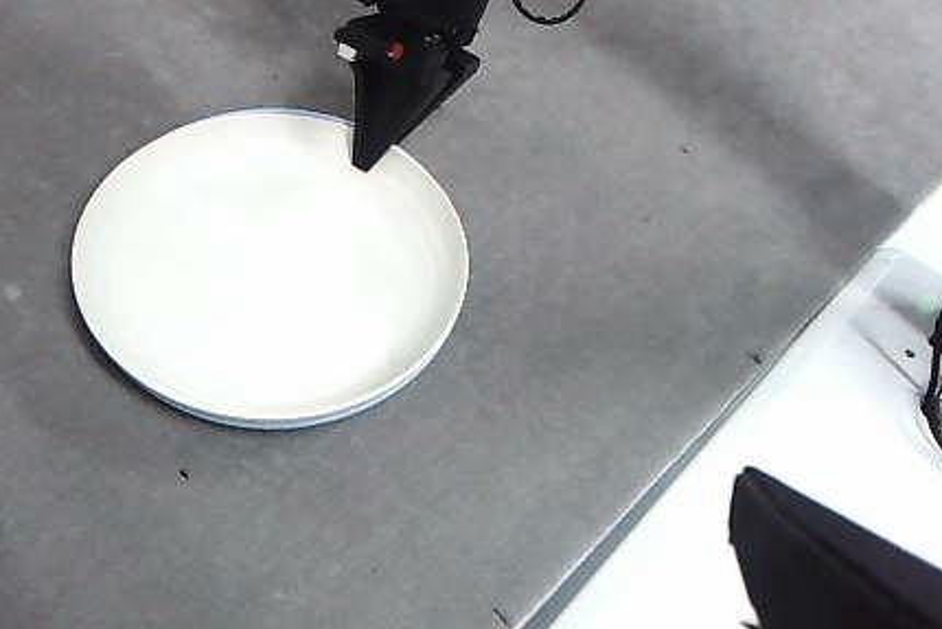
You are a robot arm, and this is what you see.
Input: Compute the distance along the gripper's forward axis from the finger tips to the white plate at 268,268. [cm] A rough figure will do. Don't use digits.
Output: Forty centimetres.
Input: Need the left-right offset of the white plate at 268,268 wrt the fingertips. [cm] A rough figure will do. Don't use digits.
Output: Left five centimetres.
